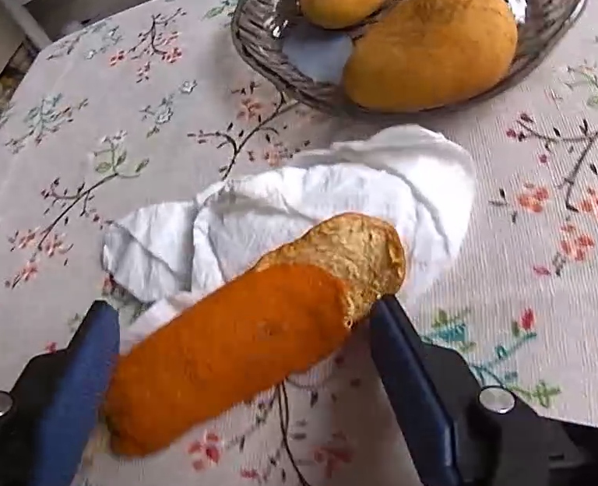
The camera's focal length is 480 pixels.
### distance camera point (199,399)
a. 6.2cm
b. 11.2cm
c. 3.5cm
b

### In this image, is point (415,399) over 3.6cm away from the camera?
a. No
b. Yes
b

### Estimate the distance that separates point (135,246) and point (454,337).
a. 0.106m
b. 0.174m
a

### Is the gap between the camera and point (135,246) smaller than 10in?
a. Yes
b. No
a

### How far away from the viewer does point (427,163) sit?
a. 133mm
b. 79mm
a

